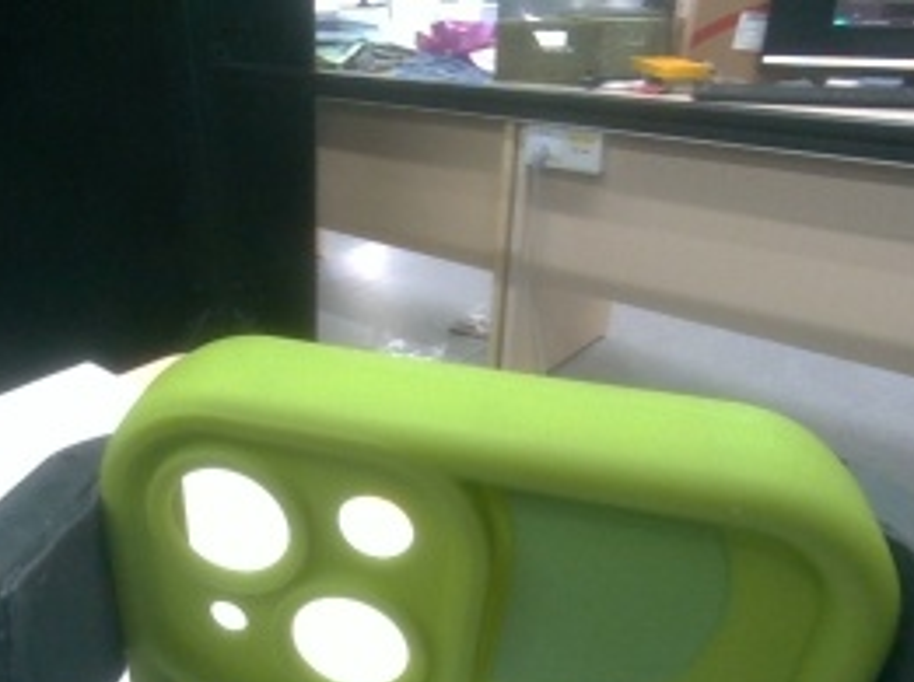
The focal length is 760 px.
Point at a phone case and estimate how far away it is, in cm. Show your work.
Position in the image: (509, 592)
Edge pixels: (120, 589), (894, 589)
Span in pixels = 894 - 120 = 774 px
Physical span ~ 7.7 cm
Distance from the camera = focal length * physical span / span in pixels = 760 * 7.7 / 774 = 7.6 cm
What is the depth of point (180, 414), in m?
0.07
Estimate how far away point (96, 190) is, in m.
1.38
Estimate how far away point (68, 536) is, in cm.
7.5
